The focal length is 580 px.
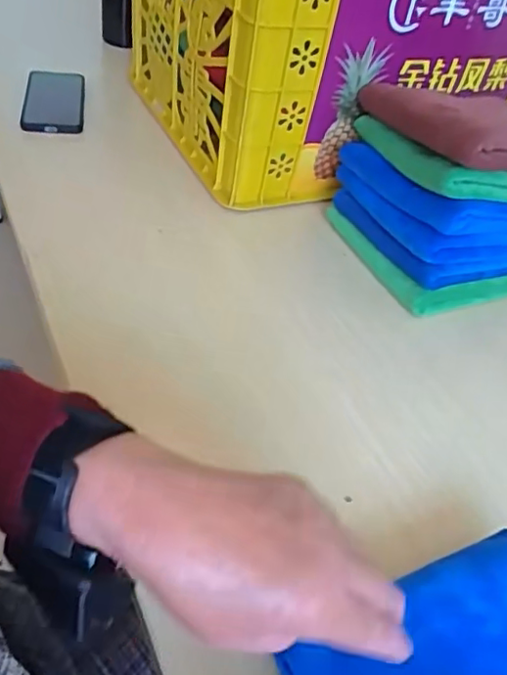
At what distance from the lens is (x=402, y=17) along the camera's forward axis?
0.585 meters

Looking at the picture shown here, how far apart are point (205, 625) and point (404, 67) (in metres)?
0.595

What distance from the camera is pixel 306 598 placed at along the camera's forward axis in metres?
0.245

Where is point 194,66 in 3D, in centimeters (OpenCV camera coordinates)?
(-6.9, -32.0, 66.7)

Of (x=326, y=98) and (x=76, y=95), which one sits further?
(x=76, y=95)

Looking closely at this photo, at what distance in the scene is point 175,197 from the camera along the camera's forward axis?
69.3 cm

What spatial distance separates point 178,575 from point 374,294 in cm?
40.7

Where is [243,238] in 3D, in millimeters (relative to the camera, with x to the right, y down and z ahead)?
(-11, -113, 648)

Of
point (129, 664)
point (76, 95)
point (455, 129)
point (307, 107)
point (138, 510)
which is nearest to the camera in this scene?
point (138, 510)

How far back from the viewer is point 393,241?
582 mm

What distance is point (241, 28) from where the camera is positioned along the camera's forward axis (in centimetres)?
54.6

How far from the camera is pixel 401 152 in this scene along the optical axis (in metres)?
0.571

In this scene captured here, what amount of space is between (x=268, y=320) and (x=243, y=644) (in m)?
0.399

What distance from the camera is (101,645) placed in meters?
0.446

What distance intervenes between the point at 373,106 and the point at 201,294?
0.906 feet

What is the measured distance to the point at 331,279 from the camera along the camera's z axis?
616 millimetres

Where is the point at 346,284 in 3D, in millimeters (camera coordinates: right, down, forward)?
(98, -58, 610)

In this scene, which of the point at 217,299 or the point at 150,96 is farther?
the point at 150,96

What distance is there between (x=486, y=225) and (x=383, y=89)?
188 millimetres

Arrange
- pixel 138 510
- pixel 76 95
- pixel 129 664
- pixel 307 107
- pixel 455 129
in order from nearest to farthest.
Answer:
pixel 138 510
pixel 129 664
pixel 455 129
pixel 307 107
pixel 76 95

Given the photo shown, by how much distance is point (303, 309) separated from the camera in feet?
2.007

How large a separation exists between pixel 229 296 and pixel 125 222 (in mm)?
166

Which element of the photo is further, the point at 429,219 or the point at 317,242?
the point at 317,242
